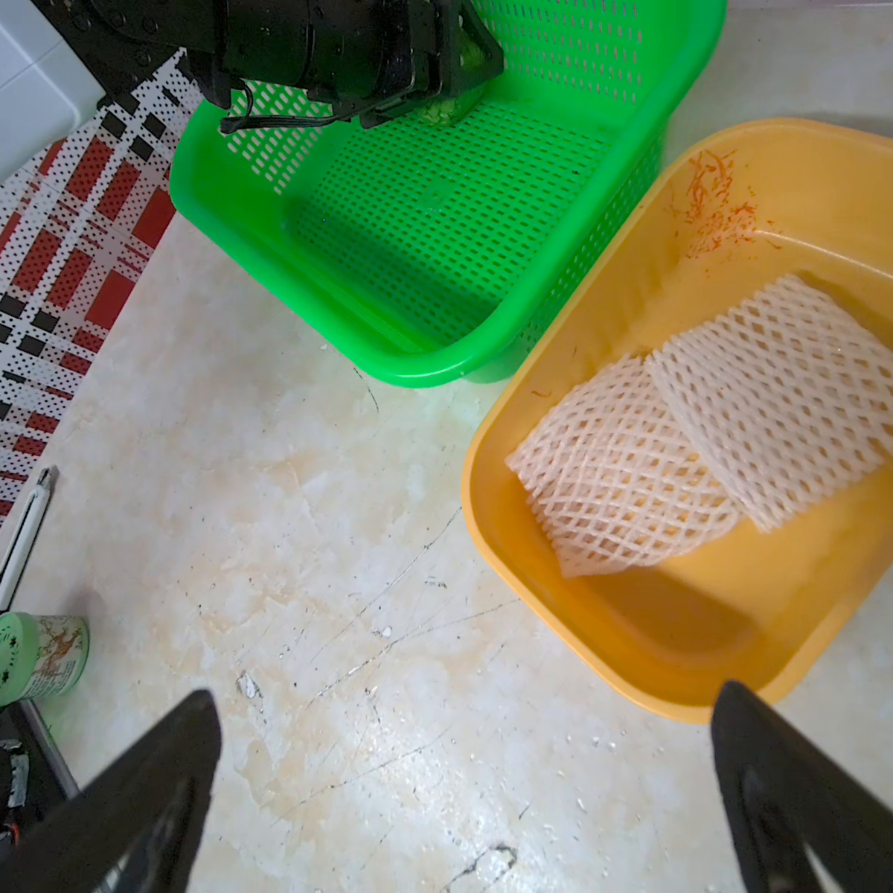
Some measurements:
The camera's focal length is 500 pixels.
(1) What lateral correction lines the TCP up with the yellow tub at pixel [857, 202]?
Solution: 0.19 m right
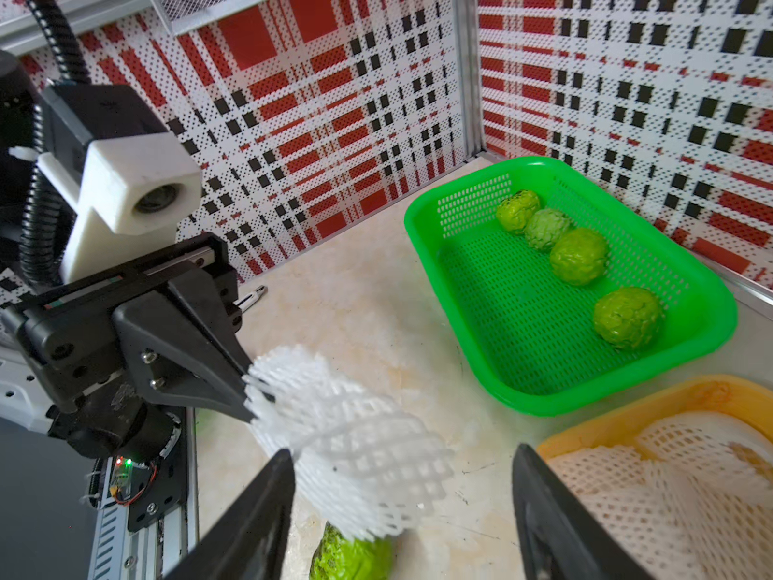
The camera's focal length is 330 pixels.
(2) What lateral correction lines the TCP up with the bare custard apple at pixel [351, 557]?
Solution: 0.04 m left
